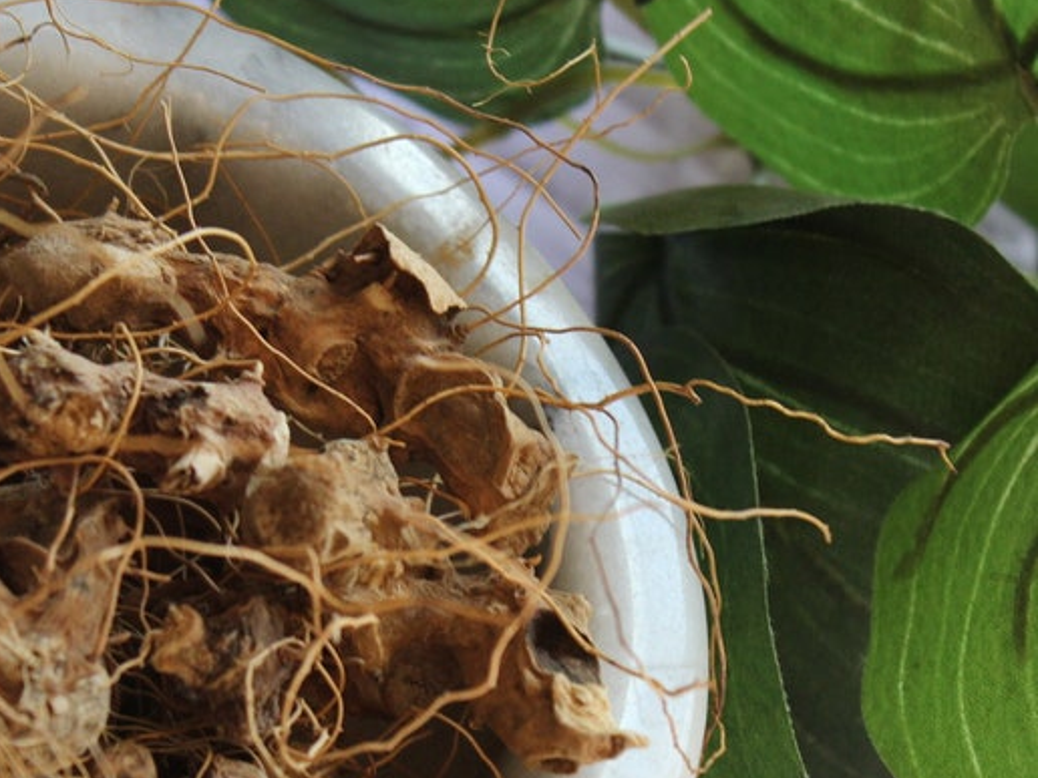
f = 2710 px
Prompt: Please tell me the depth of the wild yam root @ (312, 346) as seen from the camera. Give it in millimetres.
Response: 252mm

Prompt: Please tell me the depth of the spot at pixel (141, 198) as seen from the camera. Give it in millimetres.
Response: 277mm

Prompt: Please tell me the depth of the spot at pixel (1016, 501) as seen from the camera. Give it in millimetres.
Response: 301mm

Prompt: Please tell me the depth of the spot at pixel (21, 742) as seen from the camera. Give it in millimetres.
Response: 222mm

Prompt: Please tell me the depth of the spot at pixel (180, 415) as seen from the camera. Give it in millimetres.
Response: 230mm

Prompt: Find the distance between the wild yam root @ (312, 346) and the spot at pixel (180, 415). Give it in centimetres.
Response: 2.5cm

